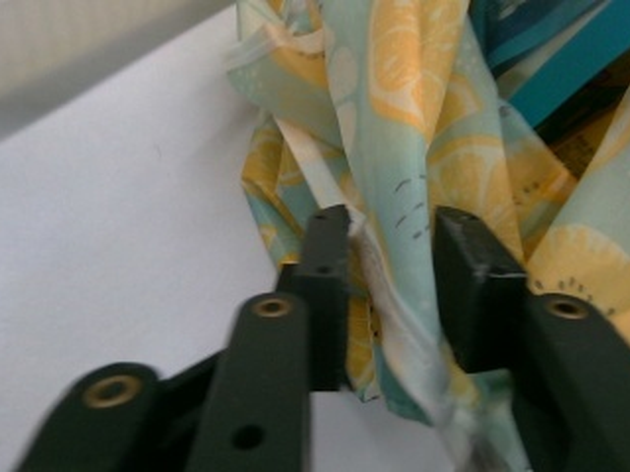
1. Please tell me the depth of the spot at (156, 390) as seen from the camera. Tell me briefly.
0.060 m, roughly.
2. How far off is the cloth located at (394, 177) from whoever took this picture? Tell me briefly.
Approximately 0.079 m.
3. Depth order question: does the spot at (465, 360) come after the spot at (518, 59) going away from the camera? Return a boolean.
false
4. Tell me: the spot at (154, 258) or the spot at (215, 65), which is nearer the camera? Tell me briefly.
the spot at (154, 258)
